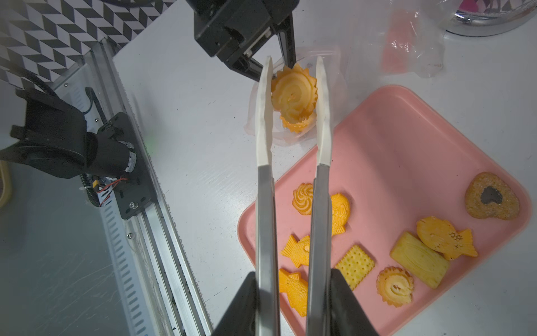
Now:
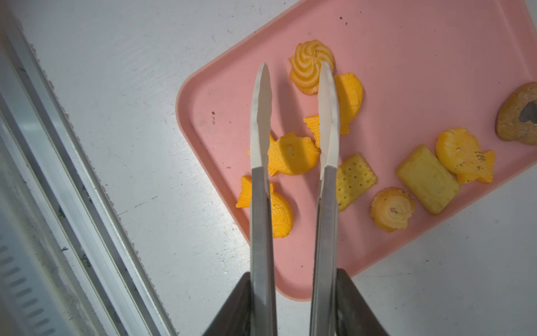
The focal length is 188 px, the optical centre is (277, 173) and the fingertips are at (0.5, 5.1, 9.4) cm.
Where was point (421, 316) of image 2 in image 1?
out of view
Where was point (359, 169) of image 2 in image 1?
[359, 257]
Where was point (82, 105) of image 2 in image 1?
[188, 233]
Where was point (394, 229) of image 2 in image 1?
[400, 304]
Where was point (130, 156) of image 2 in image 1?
[212, 260]
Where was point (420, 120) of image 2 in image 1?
[399, 212]
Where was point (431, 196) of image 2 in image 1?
[424, 273]
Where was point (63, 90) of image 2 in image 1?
[180, 227]
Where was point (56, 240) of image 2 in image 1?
[170, 322]
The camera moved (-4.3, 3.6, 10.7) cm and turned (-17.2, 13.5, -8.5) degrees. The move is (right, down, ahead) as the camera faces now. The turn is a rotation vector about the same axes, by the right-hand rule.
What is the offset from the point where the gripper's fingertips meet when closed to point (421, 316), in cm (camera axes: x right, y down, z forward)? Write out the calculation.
In image 1: out of view, so can't triangulate
Depth by eye ≈ 19.9 cm
Right of the camera ≈ 15.3 cm
Down from the camera ≈ 14.1 cm
Offset = (right, down, depth) - fingertips = (15.3, 14.1, 19.9) - (0.5, 5.1, 9.4) = (14.8, 9.0, 10.5) cm
Between the fingers? no
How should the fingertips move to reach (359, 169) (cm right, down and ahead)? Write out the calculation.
In image 1: (359, 257)
Lens distortion: small
With the camera's turn undone = (359, 257) rotated by (17.2, -13.5, 8.5) degrees = (298, 199)
Disparity in x = 298 - 359 = -61 px
Pixels from centre = 298 - 277 = 21 px
Depth = (focal length × move right - pixels from centre × move ahead) / disparity = (188 × (-4.3) - 21 × 10.7) / (-61) = (-808.4 - 224.7) / (-61) = -1033.1 / (-61) = 16.9 cm
Right of the camera = (x - centre x) × depth / focal length = (359 - 277) × 16.9 / 188 = 7.4 cm
Down from the camera = (y - centre y) × depth / focal length = (169 - 173) × 16.9 / 188 = -0.4 cm
Offset = (right, down, depth) - fingertips = (7.4, -0.4, 16.9) - (0.5, 5.1, 9.4) = (6.9, -5.5, 7.5) cm
Between the fingers? no
